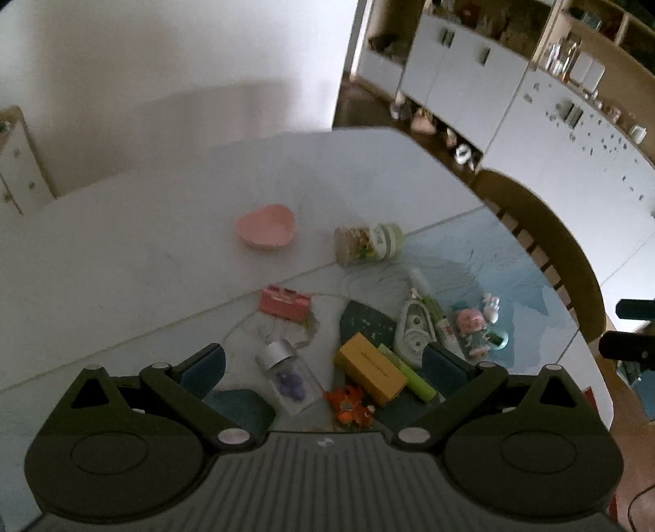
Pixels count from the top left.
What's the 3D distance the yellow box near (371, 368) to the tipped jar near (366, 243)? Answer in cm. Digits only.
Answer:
14.5
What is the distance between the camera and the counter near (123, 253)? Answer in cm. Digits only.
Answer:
33.5
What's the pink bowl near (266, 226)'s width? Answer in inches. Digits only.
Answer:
2.9
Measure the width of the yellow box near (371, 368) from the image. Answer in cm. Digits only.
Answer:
3.7
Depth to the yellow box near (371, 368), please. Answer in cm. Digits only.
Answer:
27.7
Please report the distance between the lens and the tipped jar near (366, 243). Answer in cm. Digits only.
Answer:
35.3
